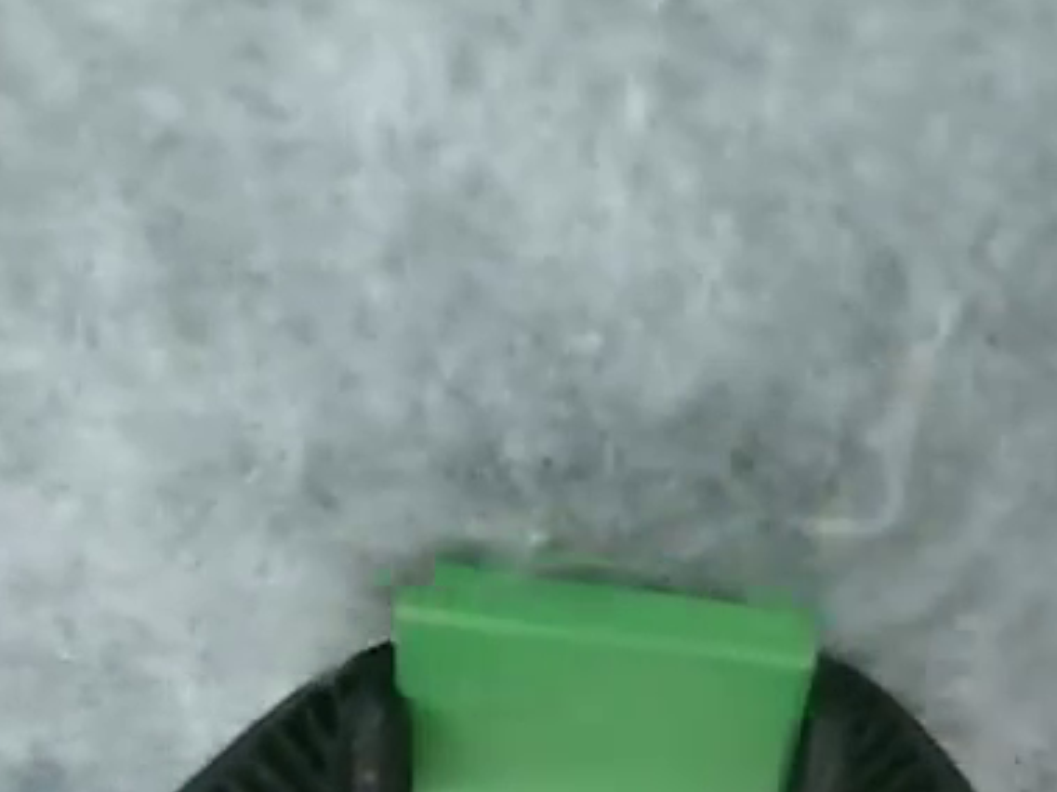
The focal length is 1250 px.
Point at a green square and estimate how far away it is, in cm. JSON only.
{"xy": [603, 726], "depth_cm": 11.2}
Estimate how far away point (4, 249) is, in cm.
10.2
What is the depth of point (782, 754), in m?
0.112
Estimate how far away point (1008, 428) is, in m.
0.107
